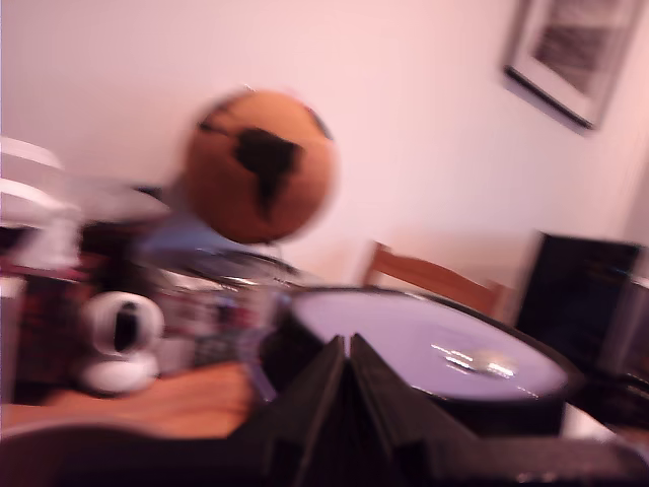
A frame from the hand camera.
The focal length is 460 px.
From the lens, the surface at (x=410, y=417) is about 8.5 centimeters away.
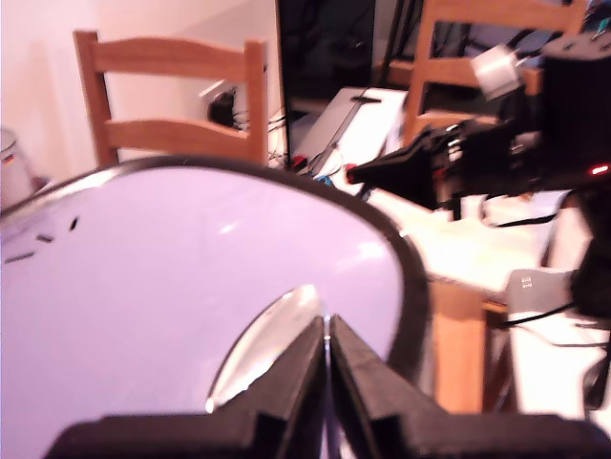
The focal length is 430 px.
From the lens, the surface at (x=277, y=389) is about 8.7 centimeters away.
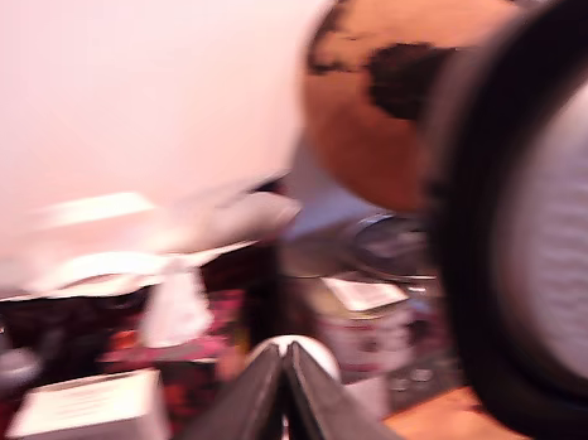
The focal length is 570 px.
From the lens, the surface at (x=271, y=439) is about 10.5 centimeters away.
